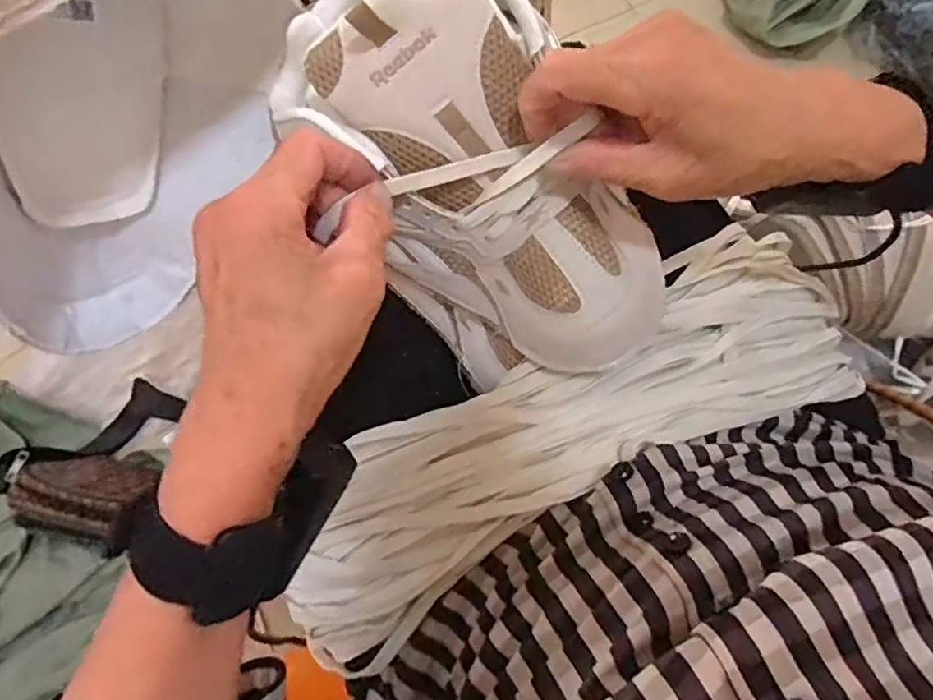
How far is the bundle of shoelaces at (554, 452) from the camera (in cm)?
35.5
